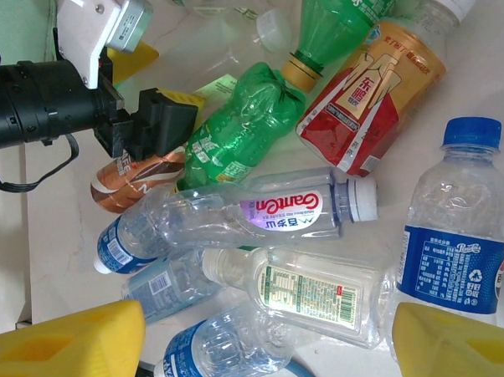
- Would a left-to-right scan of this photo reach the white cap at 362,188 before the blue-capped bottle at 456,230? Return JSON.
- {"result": "yes"}
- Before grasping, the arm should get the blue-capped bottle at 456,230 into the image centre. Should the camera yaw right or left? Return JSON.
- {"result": "right"}
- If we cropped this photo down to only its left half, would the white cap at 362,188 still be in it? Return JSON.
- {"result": "no"}
